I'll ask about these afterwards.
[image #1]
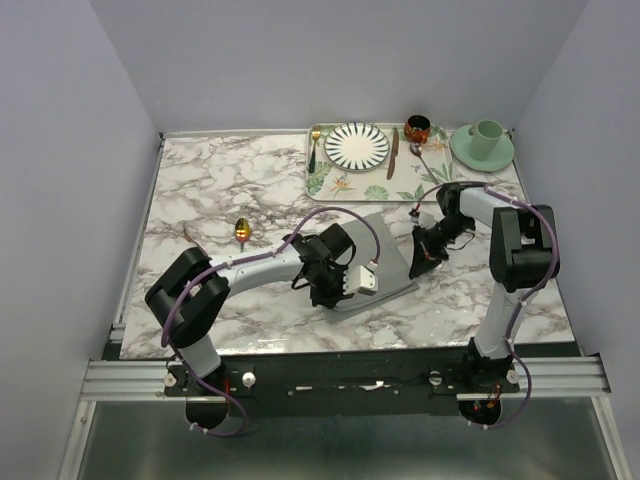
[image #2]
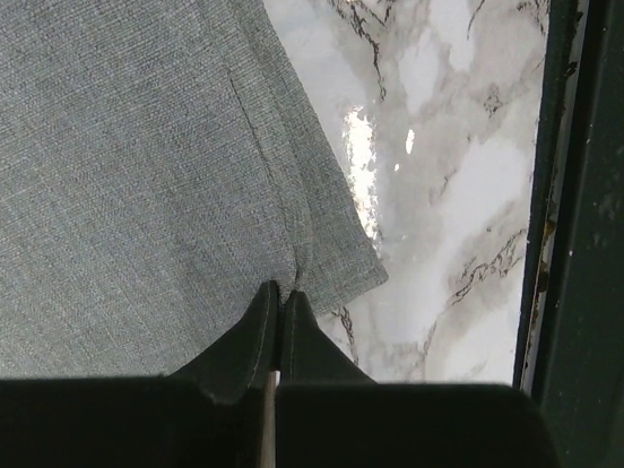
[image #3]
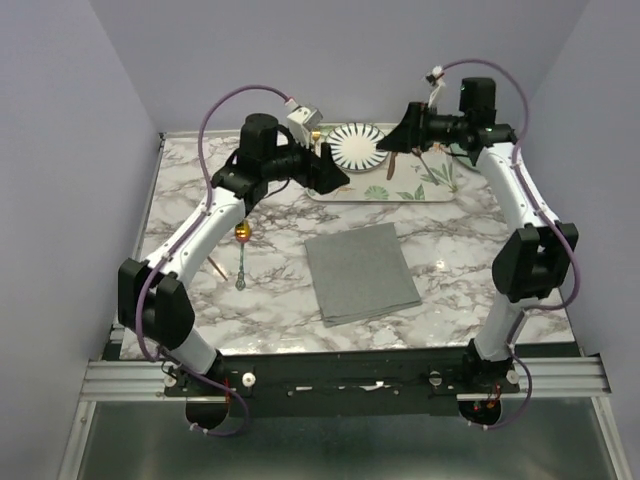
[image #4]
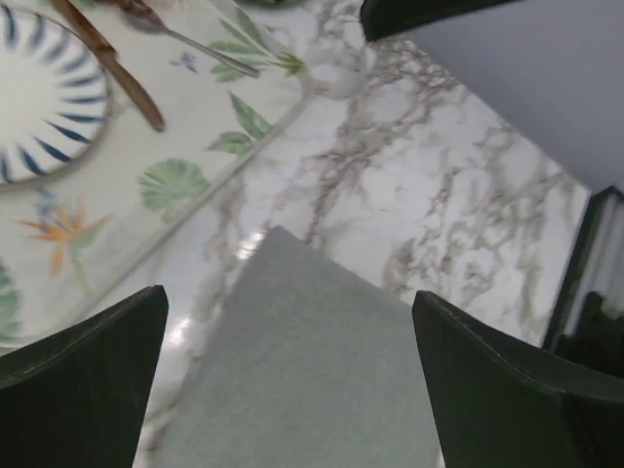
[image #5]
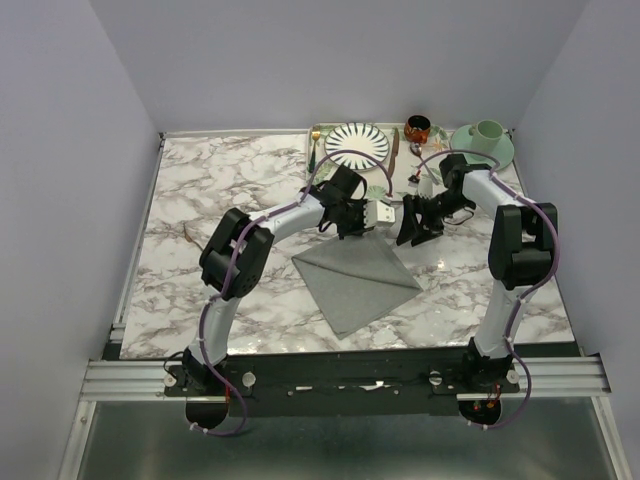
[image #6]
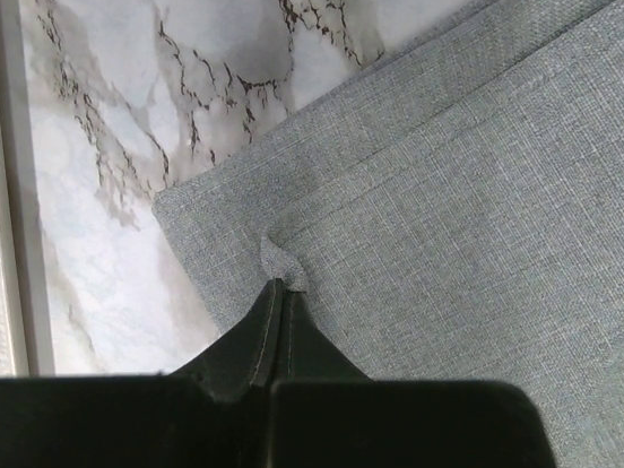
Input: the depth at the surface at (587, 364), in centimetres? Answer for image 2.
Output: 21 cm
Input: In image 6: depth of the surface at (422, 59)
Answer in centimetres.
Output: 15 cm
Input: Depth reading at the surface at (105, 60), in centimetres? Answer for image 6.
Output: 18 cm
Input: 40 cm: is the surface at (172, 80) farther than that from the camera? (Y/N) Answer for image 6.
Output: N
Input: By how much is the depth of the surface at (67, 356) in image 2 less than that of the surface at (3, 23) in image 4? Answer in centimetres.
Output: 28 cm
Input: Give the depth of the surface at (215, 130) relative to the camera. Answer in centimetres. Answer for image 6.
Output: 17 cm
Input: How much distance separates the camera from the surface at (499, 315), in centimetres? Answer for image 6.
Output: 16 cm
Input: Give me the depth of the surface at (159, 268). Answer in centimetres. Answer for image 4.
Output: 42 cm
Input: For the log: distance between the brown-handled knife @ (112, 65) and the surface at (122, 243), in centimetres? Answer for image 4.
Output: 20 cm
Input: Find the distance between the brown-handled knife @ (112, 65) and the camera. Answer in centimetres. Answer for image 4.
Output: 47 cm
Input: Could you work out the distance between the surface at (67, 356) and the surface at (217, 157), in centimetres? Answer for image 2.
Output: 9 cm
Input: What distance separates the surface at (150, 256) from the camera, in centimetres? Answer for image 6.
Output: 18 cm
